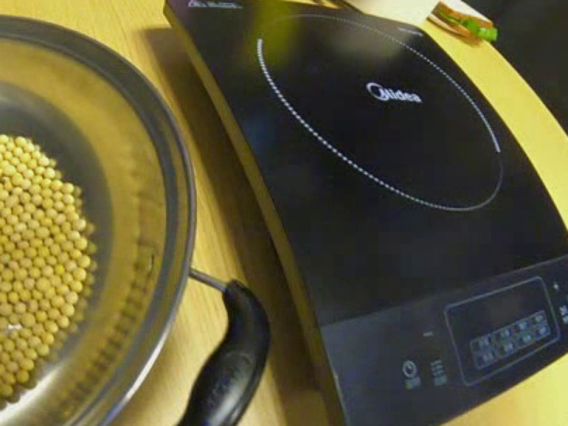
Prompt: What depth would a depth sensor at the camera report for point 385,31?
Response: 37 cm.

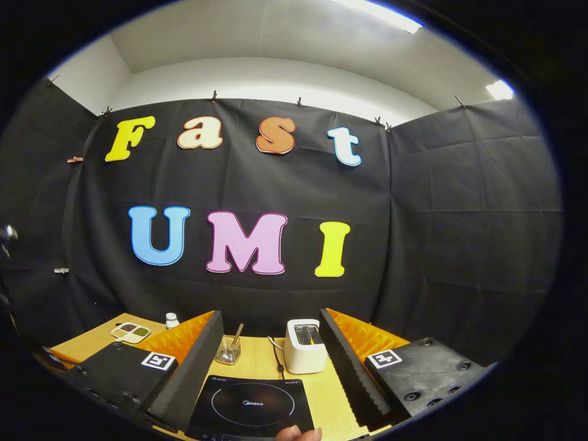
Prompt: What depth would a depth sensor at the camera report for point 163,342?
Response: 7 cm.

